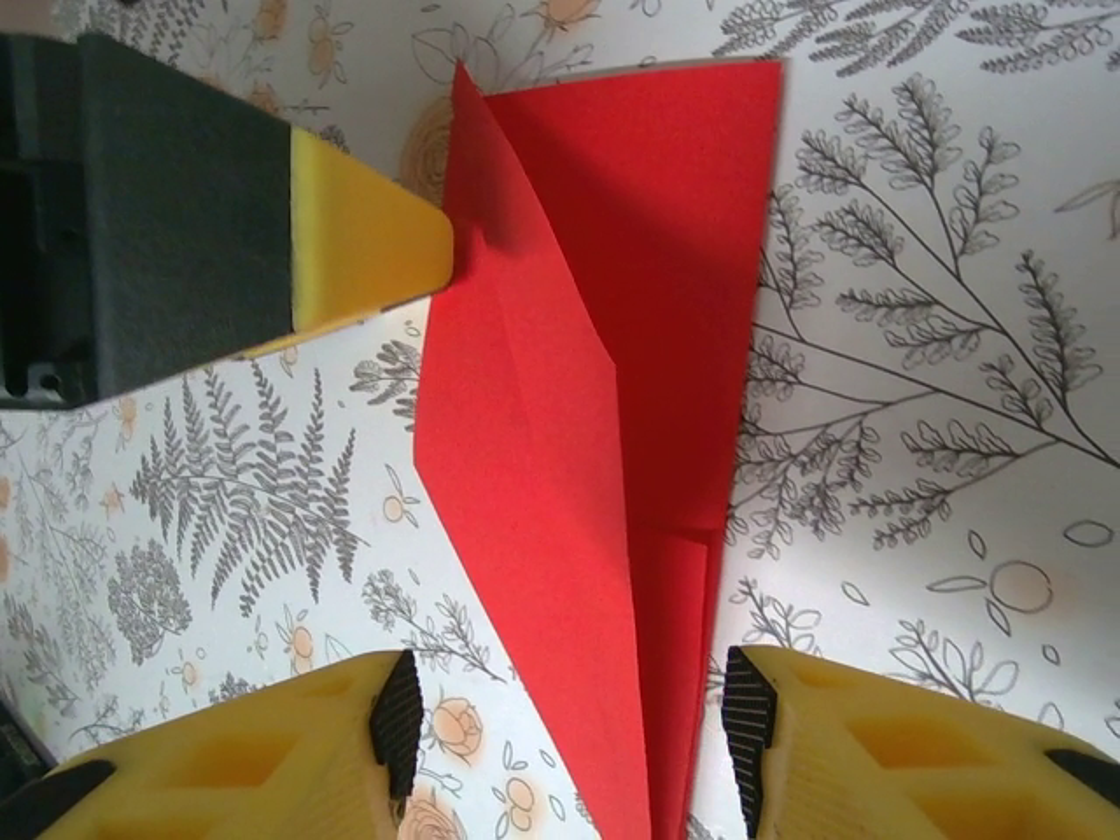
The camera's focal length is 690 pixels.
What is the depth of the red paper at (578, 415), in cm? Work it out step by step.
Real span ≈ 15.9 cm
Edge pixels: (543, 717), (619, 77)
Span in pixels = √((619 - 543)² + (717 - 77)²) = 644 px
Depth = focal length · real span / span in pixels = 690 · 15.9 / 644 = 17.0 cm
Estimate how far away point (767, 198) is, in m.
0.14
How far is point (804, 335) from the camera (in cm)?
14.0
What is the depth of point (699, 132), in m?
0.15
